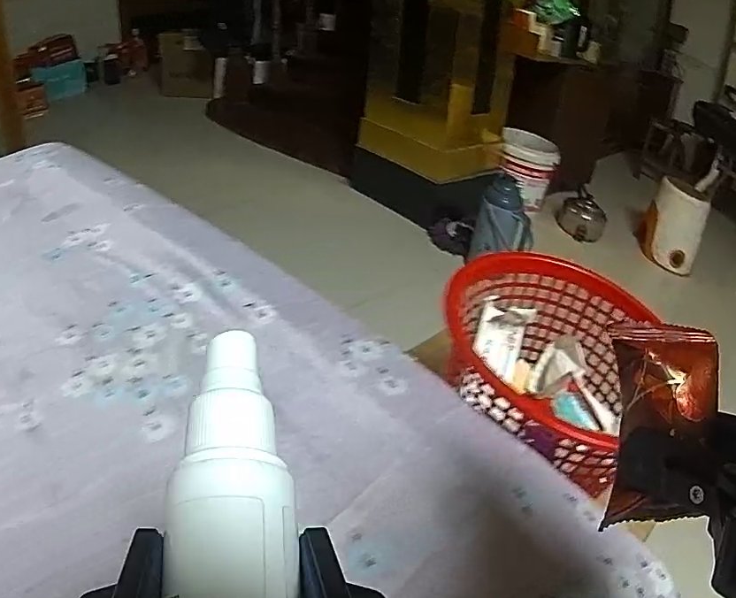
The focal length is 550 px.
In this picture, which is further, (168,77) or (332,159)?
(168,77)

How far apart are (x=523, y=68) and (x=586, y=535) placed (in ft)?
8.30

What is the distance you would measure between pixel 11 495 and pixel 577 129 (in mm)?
2835

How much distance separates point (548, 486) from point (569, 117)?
8.415 feet

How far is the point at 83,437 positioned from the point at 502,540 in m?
0.24

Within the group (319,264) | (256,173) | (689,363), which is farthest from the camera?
(256,173)

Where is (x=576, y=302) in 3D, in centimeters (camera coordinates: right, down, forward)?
(18.8, -0.4, 46.7)

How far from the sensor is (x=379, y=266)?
6.332ft

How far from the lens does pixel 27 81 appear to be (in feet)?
11.07

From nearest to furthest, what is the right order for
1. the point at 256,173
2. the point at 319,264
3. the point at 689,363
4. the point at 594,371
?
the point at 689,363 → the point at 594,371 → the point at 319,264 → the point at 256,173

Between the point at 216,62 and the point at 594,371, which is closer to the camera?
the point at 594,371

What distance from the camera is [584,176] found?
282.3 centimetres

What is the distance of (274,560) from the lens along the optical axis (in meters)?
0.10

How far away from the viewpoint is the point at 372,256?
1984 millimetres

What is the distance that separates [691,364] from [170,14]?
4.88 meters

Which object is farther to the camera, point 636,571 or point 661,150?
point 661,150

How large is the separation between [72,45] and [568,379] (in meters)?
4.45

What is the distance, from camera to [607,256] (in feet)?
7.68

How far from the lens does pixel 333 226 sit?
2126mm

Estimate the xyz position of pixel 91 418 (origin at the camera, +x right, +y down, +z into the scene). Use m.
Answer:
(-0.164, 0.069, 0.289)

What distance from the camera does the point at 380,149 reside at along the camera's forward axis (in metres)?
2.23

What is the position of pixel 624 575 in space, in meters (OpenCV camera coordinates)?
(0.149, 0.136, 0.245)

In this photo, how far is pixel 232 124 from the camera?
3043 mm
